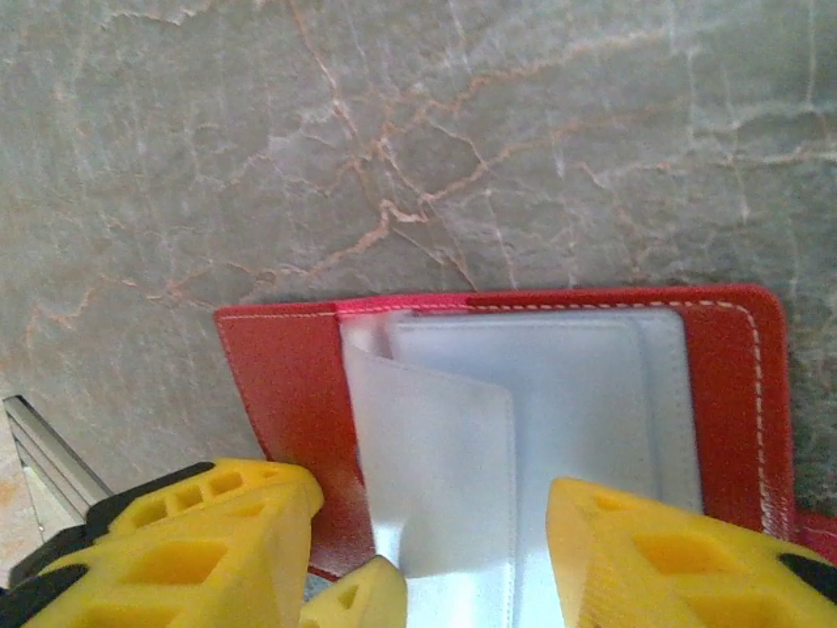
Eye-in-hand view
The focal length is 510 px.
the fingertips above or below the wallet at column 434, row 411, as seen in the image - below
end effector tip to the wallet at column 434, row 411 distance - 31 mm
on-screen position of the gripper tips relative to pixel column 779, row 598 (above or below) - above
